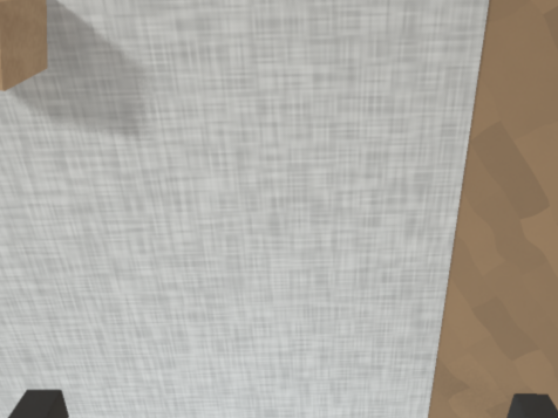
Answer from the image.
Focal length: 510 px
What is the distance between the surface at column 158, row 204 and the surface at column 376, row 337, measured point to point? Give it in centimetres. Round it.
15 centimetres
What is the distance between the surface at column 259, row 413 and the surface at column 31, row 259, measured point to point? Give it in centimetres. Round it.
17 centimetres
What is the distance between the surface at column 475, row 360 and the surface at column 293, row 176, measured point to point? Give it in centimetres. Round it.
17 centimetres
For this image, determine the depth of the surface at column 158, row 204. Give it in centimetres. Round it.
27 centimetres
Between the surface at column 376, row 337 and the surface at column 293, row 176, what's closest to the camera?
the surface at column 293, row 176
The surface at column 31, row 259 closer than the surface at column 259, row 413?
yep
the depth at the surface at column 475, row 360? Give it in centimetres. Round it.
31 centimetres
